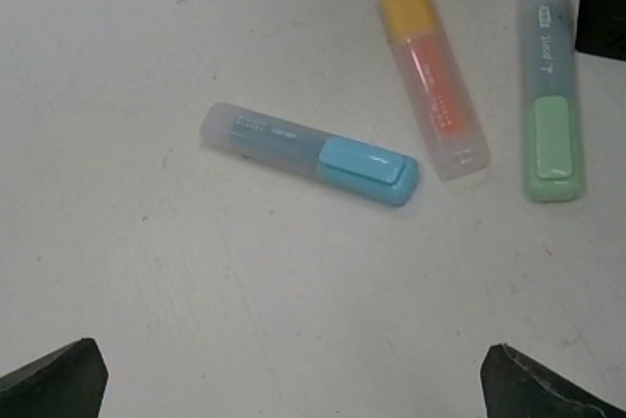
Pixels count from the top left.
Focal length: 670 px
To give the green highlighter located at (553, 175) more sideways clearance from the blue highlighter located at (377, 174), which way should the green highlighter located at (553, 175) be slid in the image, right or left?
Right
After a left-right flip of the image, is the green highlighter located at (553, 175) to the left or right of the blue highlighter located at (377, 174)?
Left
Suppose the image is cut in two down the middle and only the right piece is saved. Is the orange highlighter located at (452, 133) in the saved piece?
Yes
